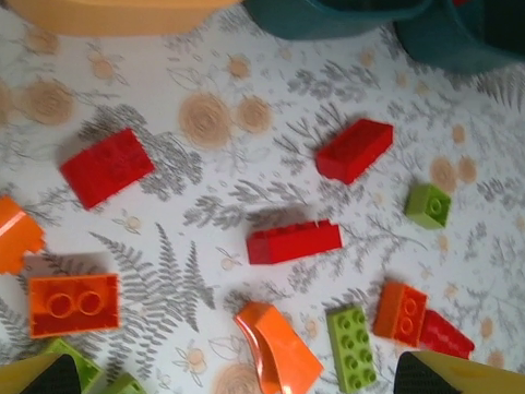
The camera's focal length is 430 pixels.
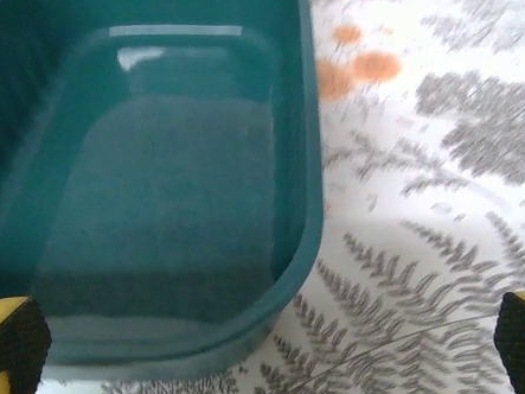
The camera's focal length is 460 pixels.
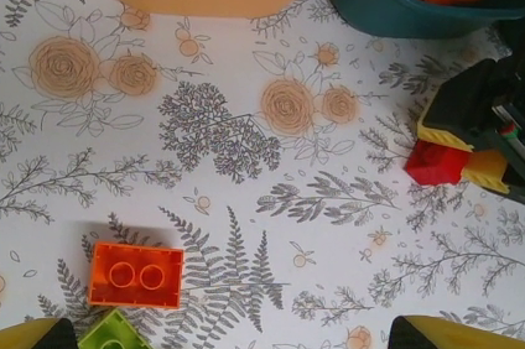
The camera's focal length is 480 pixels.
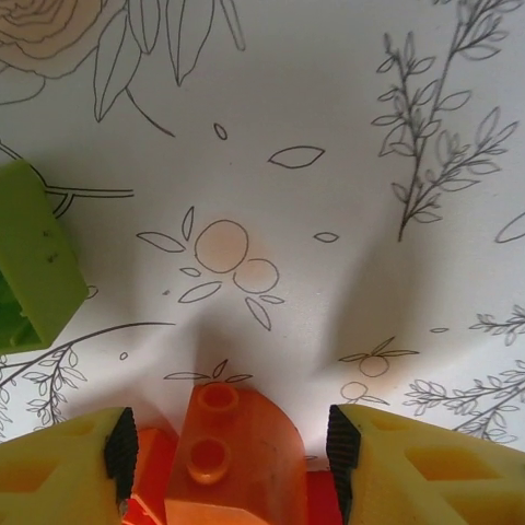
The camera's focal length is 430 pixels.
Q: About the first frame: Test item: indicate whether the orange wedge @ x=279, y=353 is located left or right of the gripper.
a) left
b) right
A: b
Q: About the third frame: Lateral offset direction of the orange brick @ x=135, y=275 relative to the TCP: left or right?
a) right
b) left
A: b
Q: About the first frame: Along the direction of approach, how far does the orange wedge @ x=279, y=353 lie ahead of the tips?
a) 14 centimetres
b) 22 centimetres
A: a
